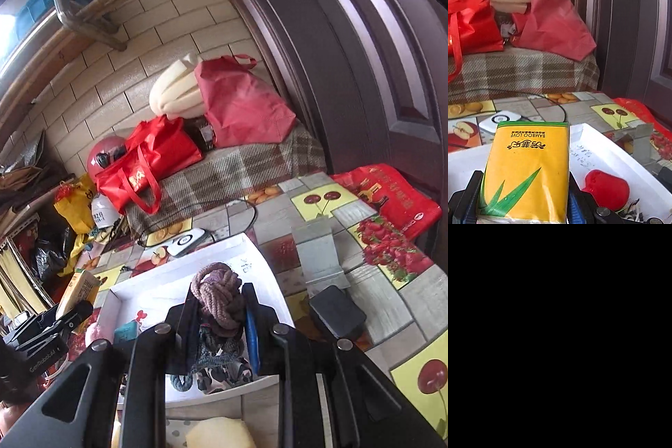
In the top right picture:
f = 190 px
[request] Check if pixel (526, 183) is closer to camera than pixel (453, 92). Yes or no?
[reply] yes
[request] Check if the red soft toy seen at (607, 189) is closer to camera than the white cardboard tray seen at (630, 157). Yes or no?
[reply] yes
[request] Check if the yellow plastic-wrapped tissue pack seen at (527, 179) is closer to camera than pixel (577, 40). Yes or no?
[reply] yes
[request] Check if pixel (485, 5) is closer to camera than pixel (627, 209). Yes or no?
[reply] no
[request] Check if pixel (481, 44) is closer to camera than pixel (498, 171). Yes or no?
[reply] no
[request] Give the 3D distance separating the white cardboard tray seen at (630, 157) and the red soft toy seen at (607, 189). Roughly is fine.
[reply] The actual distance between the white cardboard tray seen at (630, 157) and the red soft toy seen at (607, 189) is close to 0.11 m.
